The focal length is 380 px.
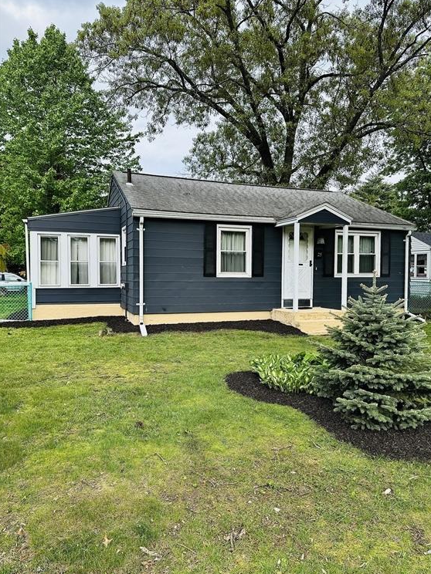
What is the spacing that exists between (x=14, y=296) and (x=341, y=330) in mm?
8744

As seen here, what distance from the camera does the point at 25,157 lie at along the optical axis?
18.2m

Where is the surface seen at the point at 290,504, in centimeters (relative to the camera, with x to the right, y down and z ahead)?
(47, 136, 237)

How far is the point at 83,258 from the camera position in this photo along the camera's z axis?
10164 millimetres

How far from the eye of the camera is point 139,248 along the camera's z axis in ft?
28.8

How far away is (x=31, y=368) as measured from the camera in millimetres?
5495

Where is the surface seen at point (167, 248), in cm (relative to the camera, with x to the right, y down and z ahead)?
(-114, -92, 913)

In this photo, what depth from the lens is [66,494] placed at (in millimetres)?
2468

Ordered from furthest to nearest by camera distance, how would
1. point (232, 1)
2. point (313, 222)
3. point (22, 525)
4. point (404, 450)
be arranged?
point (232, 1) > point (313, 222) > point (404, 450) > point (22, 525)

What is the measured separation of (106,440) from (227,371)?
2.41 meters

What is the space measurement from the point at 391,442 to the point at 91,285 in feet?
28.6

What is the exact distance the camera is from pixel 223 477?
2671 millimetres

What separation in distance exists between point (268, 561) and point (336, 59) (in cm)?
2126

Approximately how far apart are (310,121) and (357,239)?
37.9 ft

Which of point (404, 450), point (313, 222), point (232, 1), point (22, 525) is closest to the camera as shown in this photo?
point (22, 525)

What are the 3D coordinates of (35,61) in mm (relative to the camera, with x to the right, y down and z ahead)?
(-9025, -11356, 19203)

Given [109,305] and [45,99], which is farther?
[45,99]

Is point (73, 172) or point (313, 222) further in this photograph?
point (73, 172)

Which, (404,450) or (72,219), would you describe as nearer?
(404,450)

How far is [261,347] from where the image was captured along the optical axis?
23.5 ft

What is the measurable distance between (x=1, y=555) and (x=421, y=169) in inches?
1026

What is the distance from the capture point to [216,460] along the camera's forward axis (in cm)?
291

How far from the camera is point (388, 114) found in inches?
700
